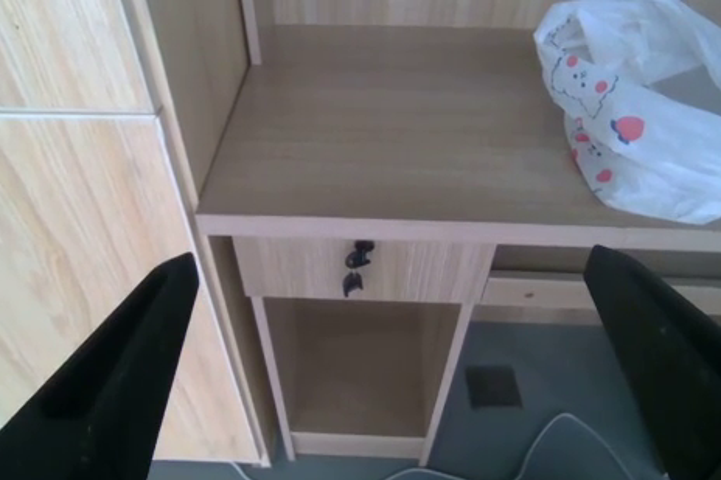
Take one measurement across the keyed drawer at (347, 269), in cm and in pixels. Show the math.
Physical size: about 28.6 cm
Edges: (240, 266), (487, 274)
Apparent size = sqrt((487 - 240)^2 + (274 - 266)^2) = 247 px
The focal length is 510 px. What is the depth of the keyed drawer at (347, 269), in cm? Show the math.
Depth = focal length * physical size / apparent size = 510 * 28.6 / 247 = 59.1 cm
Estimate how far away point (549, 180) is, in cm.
55.8
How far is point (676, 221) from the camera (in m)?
0.515
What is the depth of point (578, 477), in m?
1.023
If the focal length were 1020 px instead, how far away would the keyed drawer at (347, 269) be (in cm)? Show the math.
Depth = focal length * physical size / apparent size = 1020 * 28.6 / 247 = 118.1 cm
